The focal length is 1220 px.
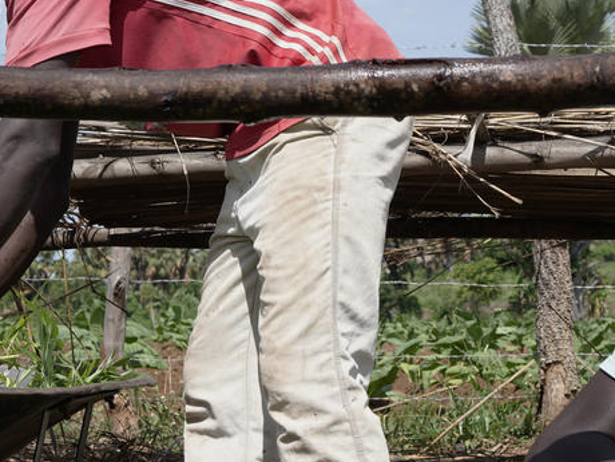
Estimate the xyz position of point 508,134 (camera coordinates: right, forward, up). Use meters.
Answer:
(0.66, 3.98, 0.31)

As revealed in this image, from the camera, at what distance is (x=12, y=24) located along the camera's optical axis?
2.86m

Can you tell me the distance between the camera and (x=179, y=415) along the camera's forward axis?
636 centimetres

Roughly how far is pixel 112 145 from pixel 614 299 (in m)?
21.0

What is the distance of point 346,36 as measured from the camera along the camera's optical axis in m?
3.10

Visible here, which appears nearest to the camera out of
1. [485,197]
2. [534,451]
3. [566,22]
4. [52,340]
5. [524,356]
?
[534,451]

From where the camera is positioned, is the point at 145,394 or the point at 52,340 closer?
the point at 52,340

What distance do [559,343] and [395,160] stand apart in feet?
11.2

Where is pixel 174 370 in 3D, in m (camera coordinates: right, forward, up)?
(-1.02, 9.40, -1.07)

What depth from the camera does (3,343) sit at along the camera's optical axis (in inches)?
139

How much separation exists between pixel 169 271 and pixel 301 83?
1094 inches

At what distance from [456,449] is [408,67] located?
4.29m

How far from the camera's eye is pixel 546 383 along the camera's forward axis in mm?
6039

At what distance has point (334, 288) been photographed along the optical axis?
272cm

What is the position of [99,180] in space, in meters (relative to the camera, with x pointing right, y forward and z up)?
(-0.69, 4.12, 0.17)

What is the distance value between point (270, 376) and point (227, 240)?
0.48m

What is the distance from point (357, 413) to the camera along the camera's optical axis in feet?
8.72

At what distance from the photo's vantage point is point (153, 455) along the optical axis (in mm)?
4626

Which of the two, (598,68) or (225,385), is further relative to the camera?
(225,385)

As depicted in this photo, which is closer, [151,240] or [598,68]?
[598,68]

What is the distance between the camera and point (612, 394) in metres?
2.07

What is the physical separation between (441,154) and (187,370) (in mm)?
1244

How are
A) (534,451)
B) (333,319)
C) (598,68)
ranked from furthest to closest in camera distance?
(333,319)
(534,451)
(598,68)
